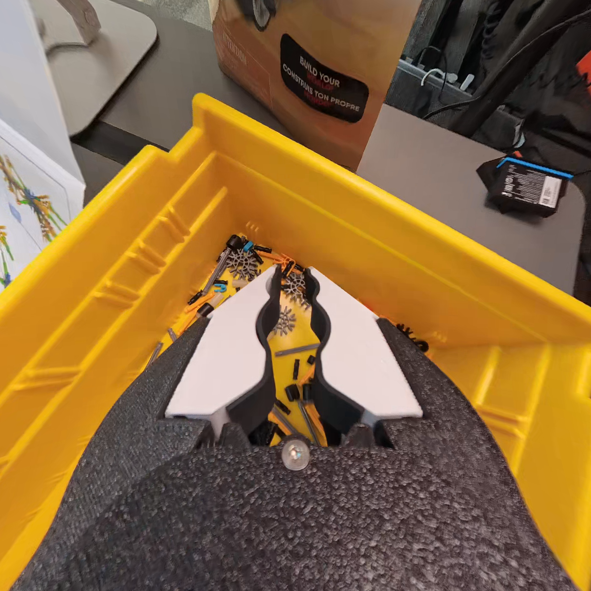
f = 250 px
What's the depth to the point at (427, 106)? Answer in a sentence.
The camera sees the point at (427, 106) at a depth of 116.5 centimeters.
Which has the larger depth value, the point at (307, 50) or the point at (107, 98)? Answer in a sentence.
Looking at the point at (307, 50) and the point at (107, 98), the one further back is the point at (107, 98).
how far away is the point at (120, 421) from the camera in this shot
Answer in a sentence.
The point at (120, 421) appears at a camera distance of 6.1 centimeters.
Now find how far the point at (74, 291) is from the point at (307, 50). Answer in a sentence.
The actual distance between the point at (307, 50) and the point at (74, 291) is close to 19.2 centimeters.
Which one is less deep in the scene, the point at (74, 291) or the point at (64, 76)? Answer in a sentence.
Weighing the point at (74, 291) against the point at (64, 76) for camera distance, the nearer is the point at (74, 291).
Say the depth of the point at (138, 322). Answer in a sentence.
The range from the camera to the point at (138, 322) is 14.9 centimeters.
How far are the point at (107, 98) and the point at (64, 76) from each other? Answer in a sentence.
From the point at (107, 98) to the point at (64, 76) it is 4.6 centimeters.
